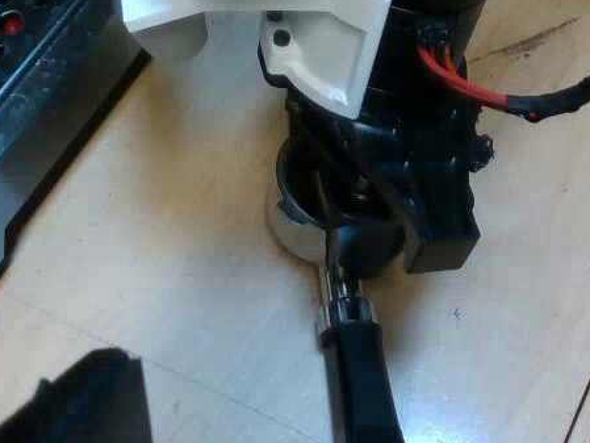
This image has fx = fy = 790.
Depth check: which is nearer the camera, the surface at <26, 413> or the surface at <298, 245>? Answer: the surface at <26, 413>
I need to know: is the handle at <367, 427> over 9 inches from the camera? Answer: yes
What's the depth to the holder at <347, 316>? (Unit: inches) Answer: approx. 12.8 inches
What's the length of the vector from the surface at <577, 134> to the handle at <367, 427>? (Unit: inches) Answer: approx. 7.1 inches
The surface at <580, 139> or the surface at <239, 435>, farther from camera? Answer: the surface at <580, 139>
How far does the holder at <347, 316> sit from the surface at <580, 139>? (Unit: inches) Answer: approx. 6.0 inches
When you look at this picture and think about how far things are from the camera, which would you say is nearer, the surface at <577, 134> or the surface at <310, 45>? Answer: the surface at <310, 45>
